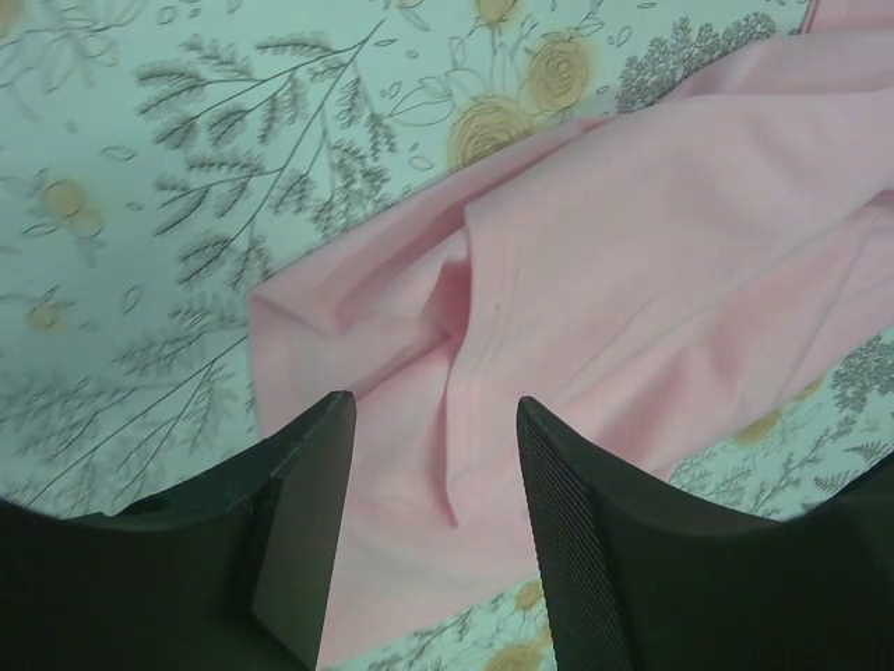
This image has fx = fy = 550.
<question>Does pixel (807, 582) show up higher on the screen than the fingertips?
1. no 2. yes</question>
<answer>1</answer>
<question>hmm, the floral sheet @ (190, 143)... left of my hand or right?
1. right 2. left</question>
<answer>2</answer>
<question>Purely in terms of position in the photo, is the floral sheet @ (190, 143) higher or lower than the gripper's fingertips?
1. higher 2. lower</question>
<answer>1</answer>
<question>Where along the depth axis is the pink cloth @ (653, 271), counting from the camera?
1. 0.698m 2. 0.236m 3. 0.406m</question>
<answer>2</answer>
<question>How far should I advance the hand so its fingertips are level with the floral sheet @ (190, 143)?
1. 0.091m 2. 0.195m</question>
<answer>1</answer>
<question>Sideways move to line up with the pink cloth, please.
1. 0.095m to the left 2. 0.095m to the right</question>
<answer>2</answer>
